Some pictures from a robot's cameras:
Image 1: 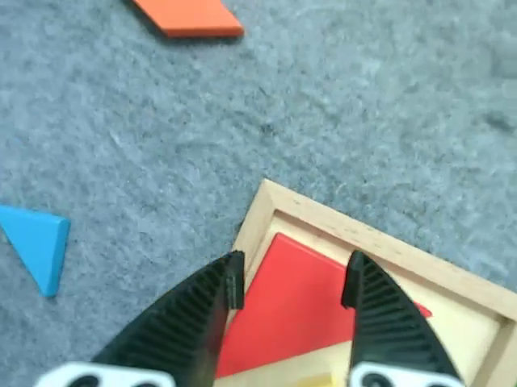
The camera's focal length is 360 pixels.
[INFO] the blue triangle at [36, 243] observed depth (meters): 0.157
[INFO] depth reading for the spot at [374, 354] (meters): 0.081
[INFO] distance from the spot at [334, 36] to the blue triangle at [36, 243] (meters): 0.154
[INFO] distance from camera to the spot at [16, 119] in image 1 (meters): 0.166
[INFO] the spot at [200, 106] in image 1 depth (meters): 0.160
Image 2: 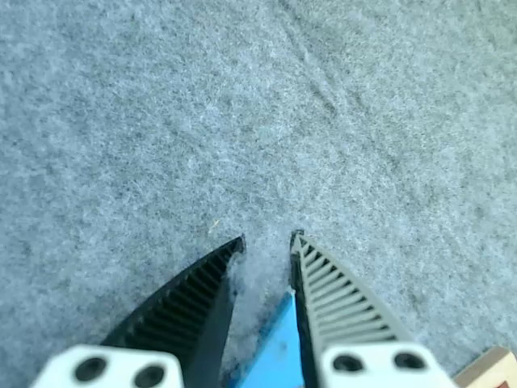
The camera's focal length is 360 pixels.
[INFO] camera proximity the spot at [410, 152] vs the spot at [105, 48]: spot at [105, 48]
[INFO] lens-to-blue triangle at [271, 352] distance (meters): 0.134
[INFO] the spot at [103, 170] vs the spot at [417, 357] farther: spot at [103, 170]
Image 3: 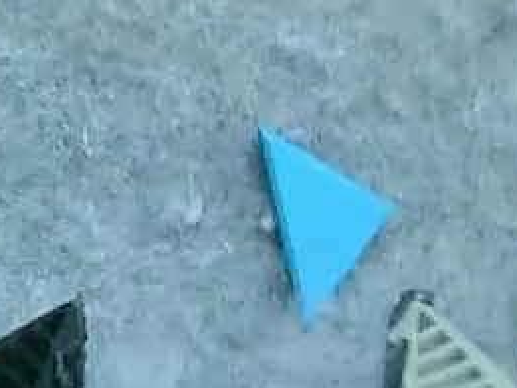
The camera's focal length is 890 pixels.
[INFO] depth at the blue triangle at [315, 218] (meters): 0.200
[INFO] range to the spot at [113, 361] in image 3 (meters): 0.214
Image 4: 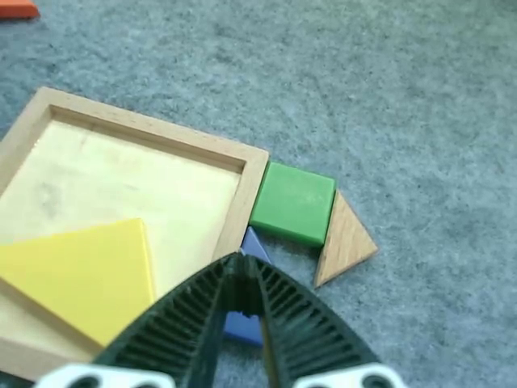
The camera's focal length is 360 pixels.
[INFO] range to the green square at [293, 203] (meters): 0.172
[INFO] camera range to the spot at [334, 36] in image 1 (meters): 0.155
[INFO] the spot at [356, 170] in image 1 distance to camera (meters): 0.154
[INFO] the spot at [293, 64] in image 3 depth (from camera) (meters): 0.202
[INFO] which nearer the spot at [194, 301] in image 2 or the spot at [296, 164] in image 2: spot at [194, 301] in image 2
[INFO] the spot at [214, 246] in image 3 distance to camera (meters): 0.210
